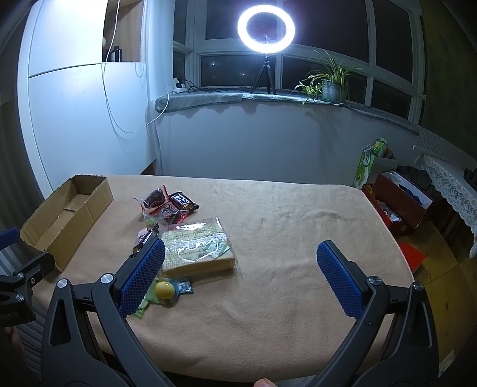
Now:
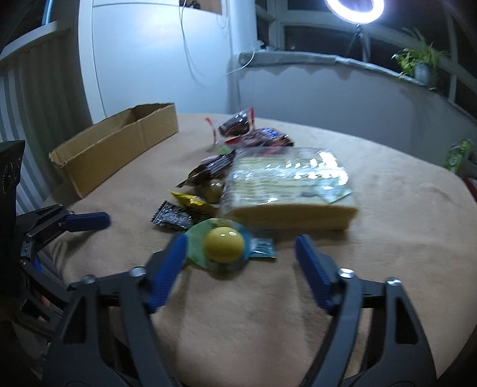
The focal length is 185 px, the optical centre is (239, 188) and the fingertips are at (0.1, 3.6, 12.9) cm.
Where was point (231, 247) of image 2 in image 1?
[168, 291]
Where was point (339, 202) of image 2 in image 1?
[221, 256]
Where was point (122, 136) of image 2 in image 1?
[76, 218]
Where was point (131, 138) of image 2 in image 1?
[83, 218]
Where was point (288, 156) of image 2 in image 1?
[190, 231]
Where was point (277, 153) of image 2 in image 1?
[182, 229]
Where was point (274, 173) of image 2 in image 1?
[182, 245]
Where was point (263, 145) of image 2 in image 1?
[174, 219]
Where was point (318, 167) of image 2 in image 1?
[208, 235]
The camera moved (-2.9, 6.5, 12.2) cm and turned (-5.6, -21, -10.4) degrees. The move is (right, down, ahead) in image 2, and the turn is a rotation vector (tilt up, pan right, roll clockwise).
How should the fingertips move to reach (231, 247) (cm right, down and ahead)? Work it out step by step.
Same point in image 1: (168, 291)
Lens distortion: too large to triangulate
Depth ≈ 12.1 cm
Right of the camera = (x - centre x) · depth / focal length = (231 - 239) · 12.1 / 185 = -0.5 cm
Down from the camera = (y - centre y) · depth / focal length = (247 - 188) · 12.1 / 185 = 3.9 cm
From the fingertips = (right, down, depth) - fingertips = (-0.5, 3.9, 12.1) - (0.1, 3.6, 12.9) = (-0.6, 0.3, -0.8) cm
Between the fingers? yes
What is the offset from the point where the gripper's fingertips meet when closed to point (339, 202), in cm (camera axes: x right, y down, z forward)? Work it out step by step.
Same point in image 1: (221, 256)
Lens distortion: too large to triangulate
Depth ≈ 13.4 cm
Right of the camera ≈ 8.2 cm
Down from the camera ≈ 1.1 cm
From the fingertips = (right, down, depth) - fingertips = (8.2, 1.1, 13.4) - (0.1, 3.6, 12.9) = (8.1, -2.5, 0.5) cm
Between the fingers? no
